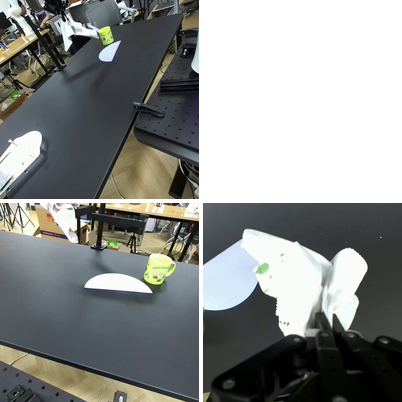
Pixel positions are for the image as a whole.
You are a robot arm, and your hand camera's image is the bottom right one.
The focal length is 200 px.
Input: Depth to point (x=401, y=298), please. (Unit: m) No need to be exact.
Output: 0.49 meters
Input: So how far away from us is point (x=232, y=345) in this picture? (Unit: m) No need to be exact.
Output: 0.55 meters
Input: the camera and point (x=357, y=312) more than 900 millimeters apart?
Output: no
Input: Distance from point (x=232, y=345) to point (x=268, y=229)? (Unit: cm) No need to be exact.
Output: 33 centimeters
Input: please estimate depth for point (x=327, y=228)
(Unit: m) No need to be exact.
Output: 0.42 meters
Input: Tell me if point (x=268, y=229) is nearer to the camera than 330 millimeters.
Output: no
